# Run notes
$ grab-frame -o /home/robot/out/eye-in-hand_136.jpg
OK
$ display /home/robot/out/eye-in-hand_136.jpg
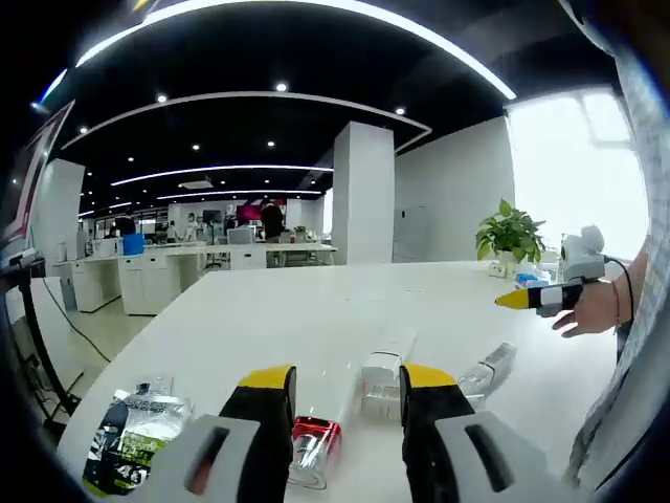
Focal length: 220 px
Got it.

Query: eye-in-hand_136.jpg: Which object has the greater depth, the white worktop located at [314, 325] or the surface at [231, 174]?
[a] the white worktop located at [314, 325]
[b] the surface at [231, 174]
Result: [b]
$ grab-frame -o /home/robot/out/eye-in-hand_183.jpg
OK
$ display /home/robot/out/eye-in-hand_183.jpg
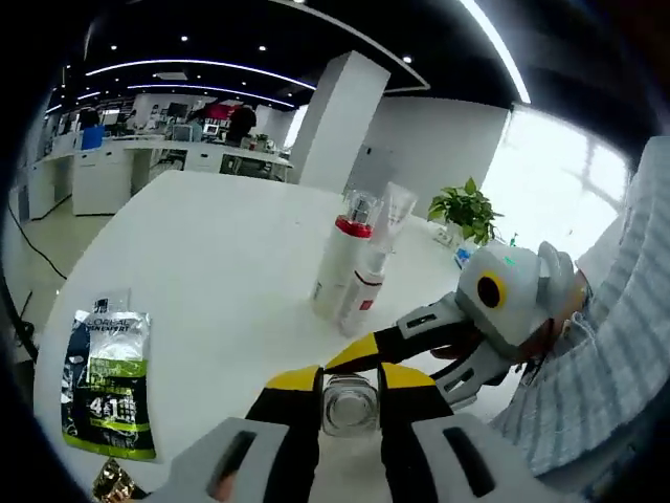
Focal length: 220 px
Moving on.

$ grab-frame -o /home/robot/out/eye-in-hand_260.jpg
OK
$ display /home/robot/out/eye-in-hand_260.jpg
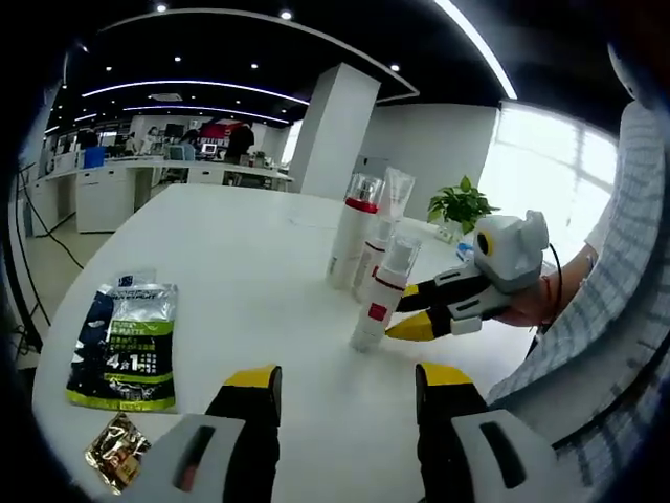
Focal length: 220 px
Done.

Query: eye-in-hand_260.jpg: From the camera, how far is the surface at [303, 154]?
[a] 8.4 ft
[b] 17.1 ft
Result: [a]
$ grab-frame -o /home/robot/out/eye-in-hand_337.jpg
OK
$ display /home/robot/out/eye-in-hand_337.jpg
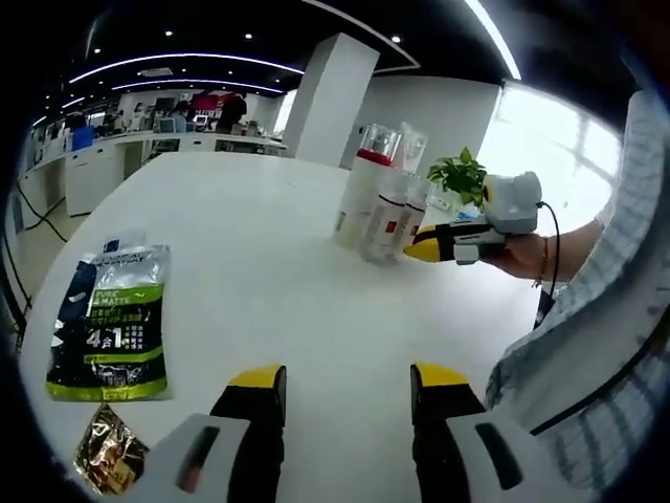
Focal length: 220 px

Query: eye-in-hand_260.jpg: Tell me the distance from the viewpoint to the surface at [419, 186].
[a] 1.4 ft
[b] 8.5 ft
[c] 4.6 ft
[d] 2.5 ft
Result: [b]
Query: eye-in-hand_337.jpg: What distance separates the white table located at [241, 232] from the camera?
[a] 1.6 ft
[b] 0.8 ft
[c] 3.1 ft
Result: [b]
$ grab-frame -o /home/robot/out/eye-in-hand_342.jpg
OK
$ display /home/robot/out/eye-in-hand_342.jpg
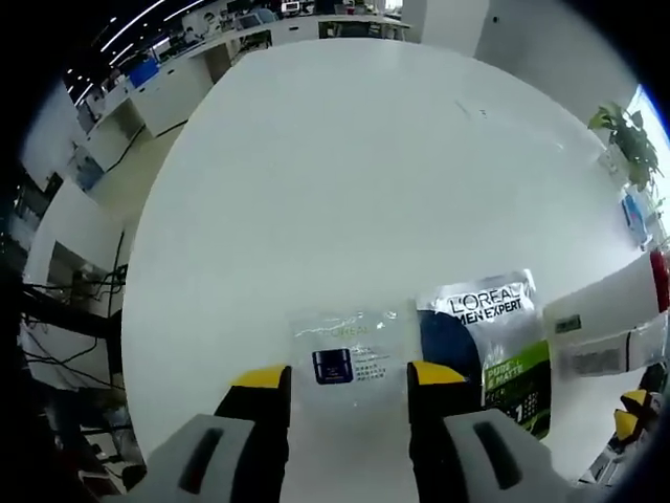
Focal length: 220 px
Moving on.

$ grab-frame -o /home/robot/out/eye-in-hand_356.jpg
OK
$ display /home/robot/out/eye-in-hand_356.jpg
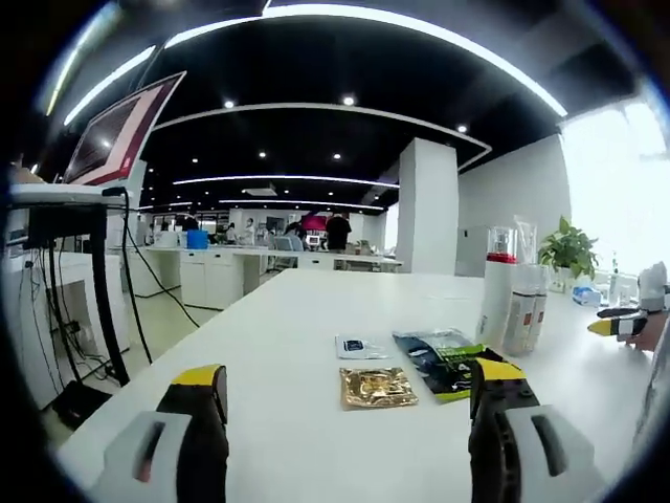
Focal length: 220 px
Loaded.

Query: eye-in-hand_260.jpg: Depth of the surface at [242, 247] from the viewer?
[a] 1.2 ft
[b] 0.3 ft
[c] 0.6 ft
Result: [a]
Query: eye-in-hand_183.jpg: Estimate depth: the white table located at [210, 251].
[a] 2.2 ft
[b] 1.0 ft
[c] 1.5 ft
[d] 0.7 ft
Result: [b]
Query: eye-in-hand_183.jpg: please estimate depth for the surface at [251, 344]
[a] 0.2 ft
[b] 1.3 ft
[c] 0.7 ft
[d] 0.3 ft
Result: [c]
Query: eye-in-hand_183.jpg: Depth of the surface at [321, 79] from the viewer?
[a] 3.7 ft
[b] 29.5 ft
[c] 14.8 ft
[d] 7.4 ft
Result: [d]
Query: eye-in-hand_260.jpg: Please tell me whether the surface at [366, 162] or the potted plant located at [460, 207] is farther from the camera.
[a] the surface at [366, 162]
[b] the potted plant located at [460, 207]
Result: [a]
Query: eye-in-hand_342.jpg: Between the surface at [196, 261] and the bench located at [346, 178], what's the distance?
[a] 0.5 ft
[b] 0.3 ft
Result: [a]
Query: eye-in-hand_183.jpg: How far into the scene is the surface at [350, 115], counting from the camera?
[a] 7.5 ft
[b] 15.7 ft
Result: [a]
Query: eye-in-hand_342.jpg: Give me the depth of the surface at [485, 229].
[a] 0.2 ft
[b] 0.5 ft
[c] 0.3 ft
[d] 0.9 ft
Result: [b]
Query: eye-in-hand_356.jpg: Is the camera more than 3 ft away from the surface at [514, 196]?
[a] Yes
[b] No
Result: [a]
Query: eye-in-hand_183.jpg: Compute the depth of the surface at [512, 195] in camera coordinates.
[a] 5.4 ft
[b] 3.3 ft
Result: [a]
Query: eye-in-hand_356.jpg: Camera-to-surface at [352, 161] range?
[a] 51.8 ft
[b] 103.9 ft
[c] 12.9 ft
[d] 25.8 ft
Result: [c]
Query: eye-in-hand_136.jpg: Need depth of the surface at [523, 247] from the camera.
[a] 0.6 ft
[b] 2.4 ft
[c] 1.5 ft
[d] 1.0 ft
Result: [b]
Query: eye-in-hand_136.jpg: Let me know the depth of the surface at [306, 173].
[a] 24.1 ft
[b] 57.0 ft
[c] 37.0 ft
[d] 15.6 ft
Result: [d]
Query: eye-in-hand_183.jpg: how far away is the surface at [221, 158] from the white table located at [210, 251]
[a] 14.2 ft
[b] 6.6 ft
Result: [b]
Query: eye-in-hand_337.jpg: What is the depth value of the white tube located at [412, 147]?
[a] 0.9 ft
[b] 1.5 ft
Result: [a]
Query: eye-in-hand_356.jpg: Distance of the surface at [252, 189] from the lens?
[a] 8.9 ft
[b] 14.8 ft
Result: [b]
